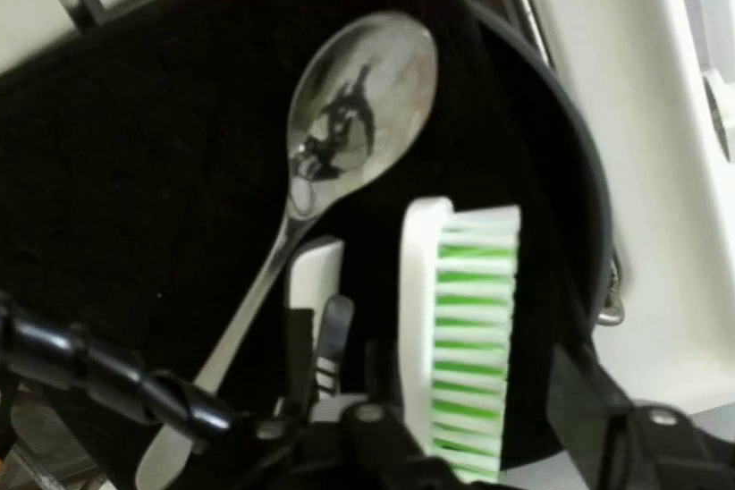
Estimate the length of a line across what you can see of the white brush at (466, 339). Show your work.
True size ≈ 2.7 cm
Edge pixels: (399, 334), (508, 343)
Size in pixels = √((508 − 399)² + (343 − 334)²) = 109 px
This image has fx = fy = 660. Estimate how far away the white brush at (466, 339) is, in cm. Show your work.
Distance = focal length × true size ÷ size in pixels = 660 × 2.7 ÷ 109 = 16.3 cm
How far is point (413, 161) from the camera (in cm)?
18.0
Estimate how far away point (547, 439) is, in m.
0.21
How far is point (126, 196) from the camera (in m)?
0.19
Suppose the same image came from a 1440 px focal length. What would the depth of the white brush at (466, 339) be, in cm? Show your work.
Distance = focal length × true size ÷ size in pixels = 1440 × 2.7 ÷ 109 = 35.7 cm
